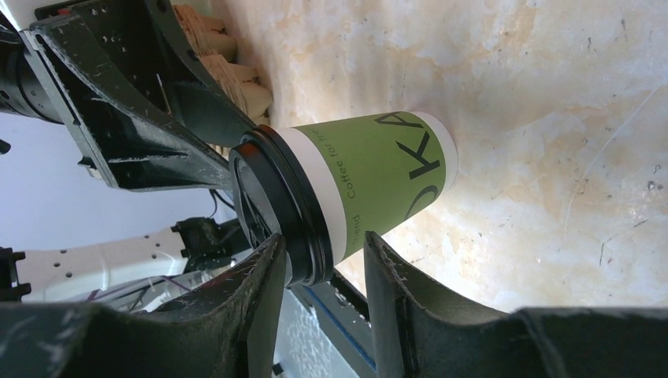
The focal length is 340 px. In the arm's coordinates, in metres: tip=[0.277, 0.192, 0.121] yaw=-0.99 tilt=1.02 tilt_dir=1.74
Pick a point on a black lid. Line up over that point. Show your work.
Black lid: at (276, 205)
Spot straight below the gripper: (326, 237)
Error right in the image ~ -0.018 m
Error up in the image ~ 0.012 m
Image right, in the arm's axes = (cos(yaw), sin(yaw)) = (cos(-0.99), sin(-0.99)) = (0.549, -0.836)
Image up, in the arm's axes = (-sin(yaw), cos(yaw)) = (0.836, 0.549)
Move = error right * image right + error up * image up = -0.018 * (0.549, -0.836) + 0.012 * (0.836, 0.549) = (0.000, 0.022) m
New position = tip + move = (0.277, 0.192) + (0.000, 0.022) = (0.277, 0.214) m
Distance to move = sqrt(0.000**2 + 0.022**2) = 0.022 m
Lined up to begin with (within 0.02 m)? 0.022 >= 0.02, so no
